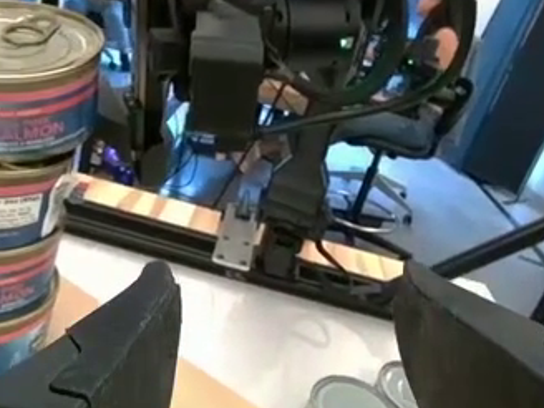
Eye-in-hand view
Prompt: Say the depth of the top can at x=2, y=68.
[A] 8.1 inches [B] 14.8 inches
Response: A

Prompt: Tell me the distance from the viewpoint to pixel x=503, y=188.
[A] 498.1 inches [B] 162.0 inches [C] 284.1 inches [D] 873.5 inches
Response: B

Prompt: How far is pixel x=503, y=188 to the top can at x=2, y=68?
[A] 169.8 inches [B] 87.1 inches
Response: A

Prompt: Let me know the depth of pixel x=417, y=186.
[A] 100.6 inches [B] 151.9 inches
Response: B

Prompt: I'd like the distance from the camera to pixel x=4, y=47.
[A] 5.8 inches [B] 8.4 inches [C] 12.3 inches
Response: B

Prompt: Pixel x=480, y=213 — depth?
[A] 314.0 inches [B] 146.2 inches [C] 31.7 inches [D] 68.0 inches
Response: B

Prompt: Work out how far pixel x=141, y=27 is from the camera's viewpoint.
[A] 10.7 inches [B] 7.3 inches
Response: A

Prompt: Estimate the camera's range to pixel x=37, y=372.
[A] 0.7 inches [B] 1.3 inches [C] 0.4 inches [D] 2.5 inches
Response: D

